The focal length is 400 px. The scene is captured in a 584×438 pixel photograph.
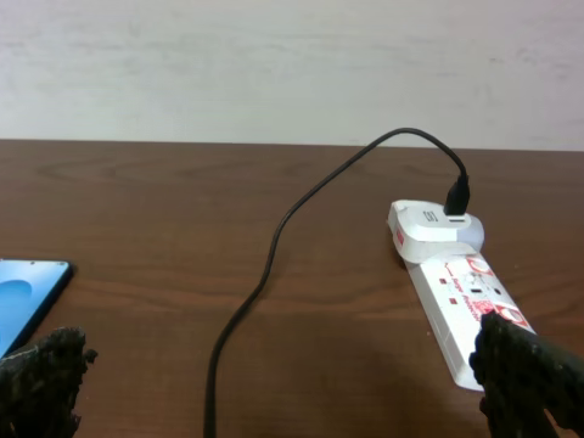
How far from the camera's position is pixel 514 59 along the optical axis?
54.8 cm

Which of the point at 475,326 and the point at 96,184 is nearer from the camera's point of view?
the point at 475,326

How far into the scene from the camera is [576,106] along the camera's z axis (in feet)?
1.92

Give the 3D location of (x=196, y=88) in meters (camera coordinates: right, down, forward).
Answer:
(-0.137, -0.188, 0.556)

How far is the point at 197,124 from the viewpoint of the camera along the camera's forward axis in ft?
1.92

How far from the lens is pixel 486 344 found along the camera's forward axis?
0.09m

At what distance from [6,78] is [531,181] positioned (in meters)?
0.74

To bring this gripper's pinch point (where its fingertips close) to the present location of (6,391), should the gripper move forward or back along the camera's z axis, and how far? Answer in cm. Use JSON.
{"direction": "back", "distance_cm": 2.7}

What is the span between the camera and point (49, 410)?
0.256 feet

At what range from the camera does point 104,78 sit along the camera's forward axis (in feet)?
1.79

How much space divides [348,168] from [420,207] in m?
0.20

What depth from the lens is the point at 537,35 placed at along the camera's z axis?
1.753ft

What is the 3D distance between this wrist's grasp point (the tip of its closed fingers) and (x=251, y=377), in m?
0.19

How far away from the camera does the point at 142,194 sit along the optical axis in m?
0.47

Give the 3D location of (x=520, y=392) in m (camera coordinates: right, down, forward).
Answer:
(0.047, 0.036, 0.084)

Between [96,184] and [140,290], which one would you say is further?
[96,184]

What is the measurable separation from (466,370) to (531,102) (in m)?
0.47

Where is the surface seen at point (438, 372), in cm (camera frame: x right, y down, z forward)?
(10.1, 10.7, 28.0)

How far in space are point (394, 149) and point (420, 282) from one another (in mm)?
315

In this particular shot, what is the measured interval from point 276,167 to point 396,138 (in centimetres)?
20.0

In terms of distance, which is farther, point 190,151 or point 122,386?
point 190,151

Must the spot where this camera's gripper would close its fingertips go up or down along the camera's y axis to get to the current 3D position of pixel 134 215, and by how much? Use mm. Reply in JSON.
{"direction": "up", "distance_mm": 38}

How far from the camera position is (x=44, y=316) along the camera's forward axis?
0.984 feet

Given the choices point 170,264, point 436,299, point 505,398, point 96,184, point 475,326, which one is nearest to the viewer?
point 505,398

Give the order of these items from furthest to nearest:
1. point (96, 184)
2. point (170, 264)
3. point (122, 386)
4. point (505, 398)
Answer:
point (96, 184)
point (170, 264)
point (122, 386)
point (505, 398)

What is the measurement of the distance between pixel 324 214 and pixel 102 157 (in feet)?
1.10

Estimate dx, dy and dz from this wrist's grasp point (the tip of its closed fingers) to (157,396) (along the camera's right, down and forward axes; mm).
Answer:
(-82, 81, 157)
